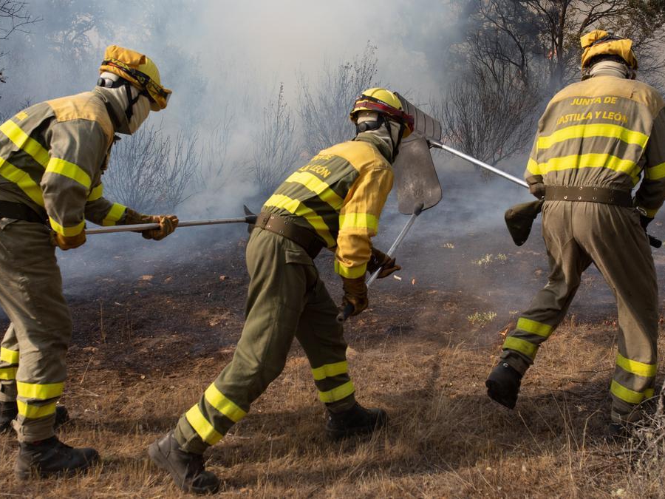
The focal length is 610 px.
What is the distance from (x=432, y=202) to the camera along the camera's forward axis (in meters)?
3.71

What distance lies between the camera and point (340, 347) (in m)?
3.05

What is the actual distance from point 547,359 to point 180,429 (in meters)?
2.46

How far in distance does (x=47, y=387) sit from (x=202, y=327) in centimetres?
201

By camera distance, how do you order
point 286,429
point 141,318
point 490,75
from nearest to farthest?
1. point 286,429
2. point 141,318
3. point 490,75

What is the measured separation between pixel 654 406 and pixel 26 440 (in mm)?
2881

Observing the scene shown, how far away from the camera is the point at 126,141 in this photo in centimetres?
794

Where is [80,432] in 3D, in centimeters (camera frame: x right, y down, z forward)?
(-128, 93, 316)

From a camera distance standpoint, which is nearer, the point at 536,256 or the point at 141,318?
the point at 141,318

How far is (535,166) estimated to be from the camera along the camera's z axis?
3144mm

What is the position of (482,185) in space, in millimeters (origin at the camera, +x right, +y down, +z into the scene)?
(2536, -1088, 10171)

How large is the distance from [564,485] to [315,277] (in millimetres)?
1383

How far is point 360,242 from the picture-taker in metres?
2.53

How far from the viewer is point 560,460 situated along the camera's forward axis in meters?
2.70

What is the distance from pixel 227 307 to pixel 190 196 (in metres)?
3.52

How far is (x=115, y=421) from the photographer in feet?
10.8

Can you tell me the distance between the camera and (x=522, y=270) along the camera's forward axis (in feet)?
19.3

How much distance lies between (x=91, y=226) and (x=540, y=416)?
645cm

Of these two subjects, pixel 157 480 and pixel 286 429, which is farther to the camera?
pixel 286 429

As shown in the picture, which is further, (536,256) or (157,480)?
(536,256)

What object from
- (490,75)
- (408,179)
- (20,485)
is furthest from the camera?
(490,75)

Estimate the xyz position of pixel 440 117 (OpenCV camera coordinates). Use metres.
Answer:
(1.86, -2.29, 10.43)

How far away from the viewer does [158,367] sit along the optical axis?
402 centimetres
